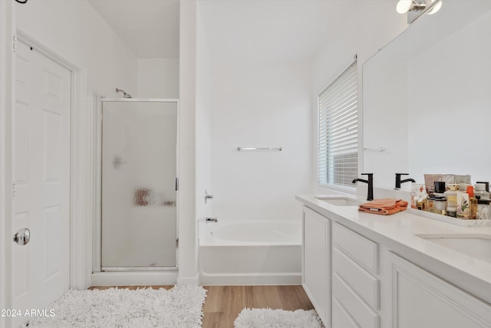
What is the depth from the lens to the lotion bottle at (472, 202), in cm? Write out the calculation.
Edges: (470, 185), (473, 219)
True size across the view ≈ 14.0 cm
Apparent size = √((473 − 470)² + (219 − 185)²) = 34 px
Focal length ≈ 260 px
Distance = focal length × true size / apparent size = 260 × 14.0 / 34 = 107.1 cm
